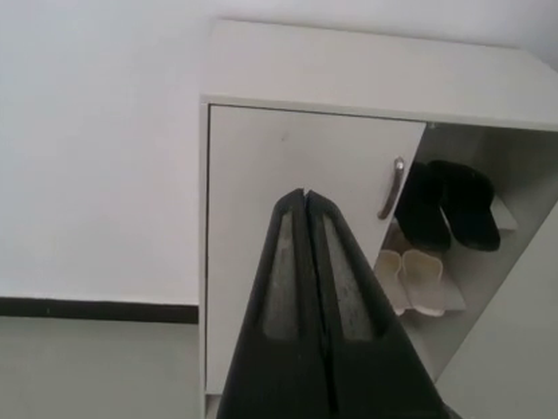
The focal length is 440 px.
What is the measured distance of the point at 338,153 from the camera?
0.456 m

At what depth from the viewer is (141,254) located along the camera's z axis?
86.9 centimetres

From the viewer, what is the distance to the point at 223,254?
528 mm

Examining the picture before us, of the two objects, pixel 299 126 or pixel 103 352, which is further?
pixel 103 352

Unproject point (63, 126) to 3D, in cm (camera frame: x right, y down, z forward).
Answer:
(-34.5, -13.2, 69.4)

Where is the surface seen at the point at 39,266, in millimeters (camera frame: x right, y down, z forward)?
(-490, 116, 875)

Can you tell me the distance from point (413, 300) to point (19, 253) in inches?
29.74

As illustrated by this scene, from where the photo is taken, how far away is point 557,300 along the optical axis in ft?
1.953

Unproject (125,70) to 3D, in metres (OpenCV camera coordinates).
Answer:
(-0.228, -0.205, 0.648)

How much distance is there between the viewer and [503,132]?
0.692m

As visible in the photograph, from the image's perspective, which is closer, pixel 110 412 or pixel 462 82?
pixel 462 82

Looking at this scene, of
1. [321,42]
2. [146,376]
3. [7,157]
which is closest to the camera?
[321,42]

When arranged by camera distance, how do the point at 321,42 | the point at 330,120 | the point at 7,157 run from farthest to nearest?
the point at 7,157 > the point at 321,42 > the point at 330,120

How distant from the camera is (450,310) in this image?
2.662 feet

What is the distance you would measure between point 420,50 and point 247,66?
0.261m

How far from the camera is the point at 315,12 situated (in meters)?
0.619

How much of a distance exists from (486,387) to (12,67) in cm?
90.8

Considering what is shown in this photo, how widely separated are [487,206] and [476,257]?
0.126 m

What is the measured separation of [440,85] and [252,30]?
0.252 meters

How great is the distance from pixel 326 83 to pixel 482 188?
1.103ft

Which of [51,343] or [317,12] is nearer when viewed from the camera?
[317,12]

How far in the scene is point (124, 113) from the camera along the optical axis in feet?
2.247

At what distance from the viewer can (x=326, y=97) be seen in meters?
0.433
